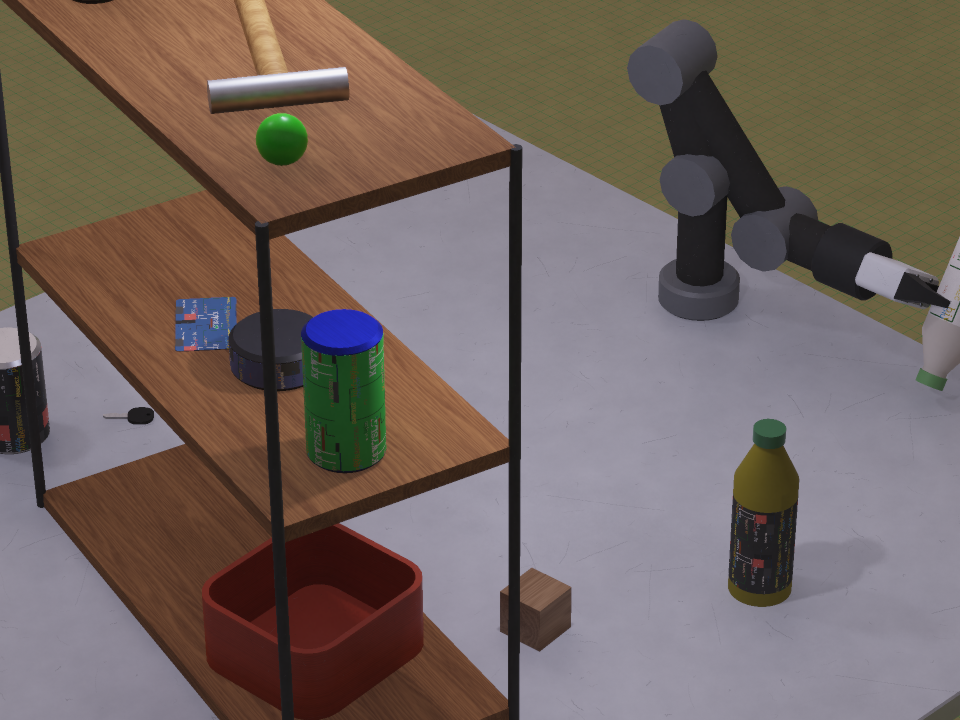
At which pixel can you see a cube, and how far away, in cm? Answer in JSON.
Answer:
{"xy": [539, 609], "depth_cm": 254.7}

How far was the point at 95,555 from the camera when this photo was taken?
8.757 feet

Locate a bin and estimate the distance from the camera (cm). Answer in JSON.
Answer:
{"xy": [330, 619], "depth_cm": 258.1}

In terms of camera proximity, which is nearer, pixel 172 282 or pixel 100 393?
pixel 172 282

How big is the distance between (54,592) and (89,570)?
4.5cm

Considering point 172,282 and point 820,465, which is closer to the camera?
point 172,282

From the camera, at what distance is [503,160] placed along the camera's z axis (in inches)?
85.66

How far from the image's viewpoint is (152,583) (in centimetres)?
263.2

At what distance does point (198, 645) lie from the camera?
8.382 feet

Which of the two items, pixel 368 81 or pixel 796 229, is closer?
pixel 368 81

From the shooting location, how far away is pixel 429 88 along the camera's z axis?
225.9cm

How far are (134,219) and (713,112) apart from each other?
0.656 metres

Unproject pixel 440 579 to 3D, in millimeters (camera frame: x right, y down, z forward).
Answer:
(-37, 208, 2661)

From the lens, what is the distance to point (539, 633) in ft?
8.393

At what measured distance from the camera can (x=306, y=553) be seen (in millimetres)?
2603

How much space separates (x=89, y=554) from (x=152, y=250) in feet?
1.006

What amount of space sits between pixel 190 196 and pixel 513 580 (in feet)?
1.766

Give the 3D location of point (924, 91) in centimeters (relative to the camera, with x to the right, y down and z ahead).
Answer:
(77.1, -46.6, 487.0)

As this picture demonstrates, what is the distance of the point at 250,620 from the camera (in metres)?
2.577
